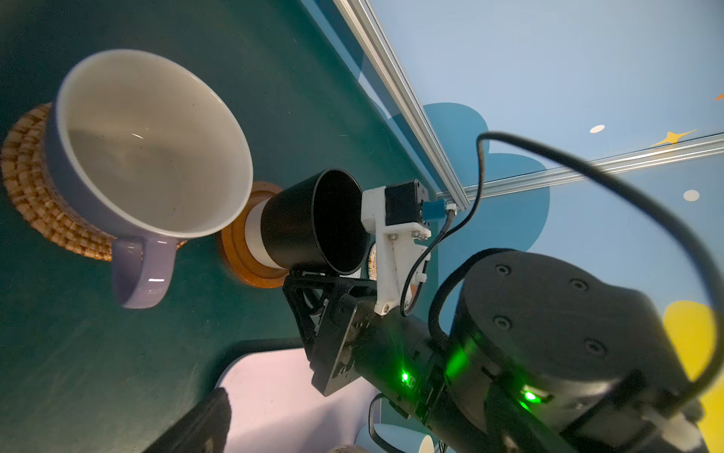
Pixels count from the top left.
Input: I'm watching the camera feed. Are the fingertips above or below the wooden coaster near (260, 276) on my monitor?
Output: below
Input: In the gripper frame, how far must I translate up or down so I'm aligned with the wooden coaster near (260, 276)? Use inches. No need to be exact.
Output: 2 in down
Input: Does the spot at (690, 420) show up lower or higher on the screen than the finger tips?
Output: lower
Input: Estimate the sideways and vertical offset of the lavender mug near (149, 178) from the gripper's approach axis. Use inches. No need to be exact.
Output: 6 in left / 2 in up
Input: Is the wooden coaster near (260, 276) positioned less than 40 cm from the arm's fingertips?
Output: yes
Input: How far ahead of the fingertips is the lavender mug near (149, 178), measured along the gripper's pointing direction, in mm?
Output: about 135 mm
